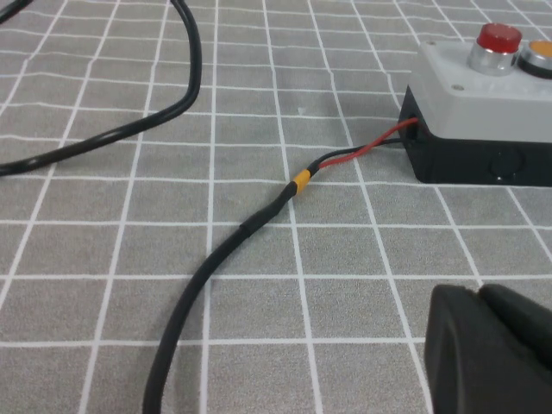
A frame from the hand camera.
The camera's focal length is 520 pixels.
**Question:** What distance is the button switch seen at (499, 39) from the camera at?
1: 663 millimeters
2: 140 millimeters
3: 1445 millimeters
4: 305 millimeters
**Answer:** 4

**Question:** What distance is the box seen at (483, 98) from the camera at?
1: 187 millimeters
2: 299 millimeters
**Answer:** 2

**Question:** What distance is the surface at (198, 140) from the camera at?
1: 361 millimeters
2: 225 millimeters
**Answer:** 1

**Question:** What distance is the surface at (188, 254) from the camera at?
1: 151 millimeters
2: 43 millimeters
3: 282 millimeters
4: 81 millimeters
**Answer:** 3

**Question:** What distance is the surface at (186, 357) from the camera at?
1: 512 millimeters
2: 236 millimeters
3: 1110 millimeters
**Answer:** 2

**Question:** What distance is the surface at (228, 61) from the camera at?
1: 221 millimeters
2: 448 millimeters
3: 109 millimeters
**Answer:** 2

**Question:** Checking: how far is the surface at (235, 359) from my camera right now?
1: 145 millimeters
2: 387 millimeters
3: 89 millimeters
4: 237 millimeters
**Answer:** 4

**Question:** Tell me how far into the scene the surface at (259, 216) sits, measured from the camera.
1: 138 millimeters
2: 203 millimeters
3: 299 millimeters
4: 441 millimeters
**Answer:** 3

